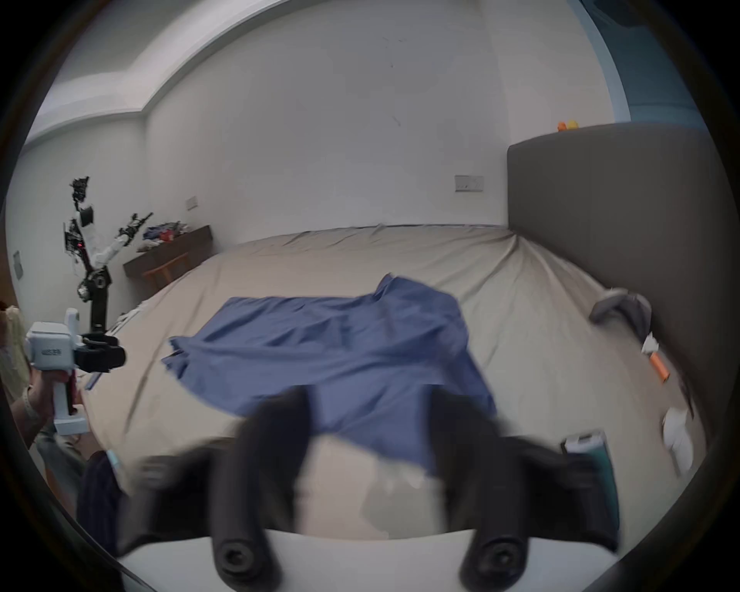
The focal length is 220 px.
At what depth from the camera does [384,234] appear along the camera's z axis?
1093 millimetres

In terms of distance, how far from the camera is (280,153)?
114.2cm

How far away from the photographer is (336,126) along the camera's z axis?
1.025m

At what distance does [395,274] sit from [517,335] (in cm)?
37.8

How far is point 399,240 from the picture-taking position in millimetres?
960

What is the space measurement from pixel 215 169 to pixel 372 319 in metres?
1.765

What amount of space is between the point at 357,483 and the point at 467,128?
1475 millimetres

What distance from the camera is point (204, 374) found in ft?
1.084

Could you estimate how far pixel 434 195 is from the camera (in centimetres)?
114.9

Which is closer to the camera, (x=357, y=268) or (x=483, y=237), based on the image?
(x=357, y=268)

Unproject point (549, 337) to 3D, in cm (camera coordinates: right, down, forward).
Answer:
(34.0, 7.8, 31.8)

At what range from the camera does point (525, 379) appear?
25.9cm

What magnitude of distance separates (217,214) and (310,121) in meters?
1.036

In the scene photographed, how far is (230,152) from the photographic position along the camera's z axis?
1153 millimetres

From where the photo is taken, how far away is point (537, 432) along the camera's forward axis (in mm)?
185

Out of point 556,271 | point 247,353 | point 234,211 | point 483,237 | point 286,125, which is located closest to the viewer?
point 247,353

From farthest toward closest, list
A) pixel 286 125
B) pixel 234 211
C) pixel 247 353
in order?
pixel 234 211 > pixel 286 125 > pixel 247 353

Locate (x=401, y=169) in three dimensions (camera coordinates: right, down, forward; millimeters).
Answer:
(177, -728, 1108)

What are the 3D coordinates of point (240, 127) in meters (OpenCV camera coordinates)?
(-0.913, -1.189, 1.051)

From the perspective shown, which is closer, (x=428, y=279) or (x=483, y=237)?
(x=428, y=279)

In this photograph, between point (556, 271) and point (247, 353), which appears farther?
point (556, 271)

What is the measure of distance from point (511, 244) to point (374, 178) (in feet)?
2.712

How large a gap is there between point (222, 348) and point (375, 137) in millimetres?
1255
